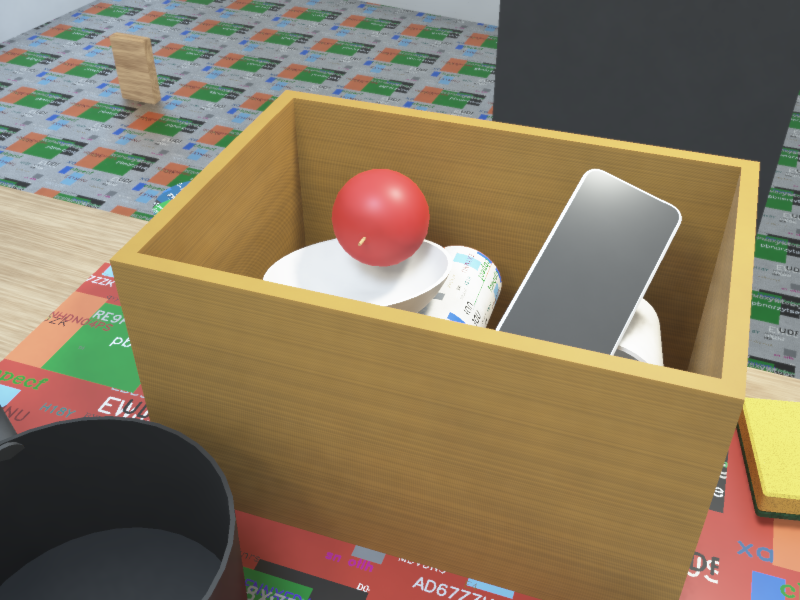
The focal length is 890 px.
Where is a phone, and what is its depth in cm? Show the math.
Position in the image: (594, 266)
Endpoints: (543, 246), (642, 297)
Apparent size = √((642 - 543)² + (297 - 246)²) = 111 px
Actual size ≈ 7.5 cm
Distance = focal length × actual size / apparent size = 890 × 7.5 / 111 = 60.1 cm
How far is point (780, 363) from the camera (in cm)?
219.3
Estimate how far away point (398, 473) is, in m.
0.58
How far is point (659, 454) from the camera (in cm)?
49.7
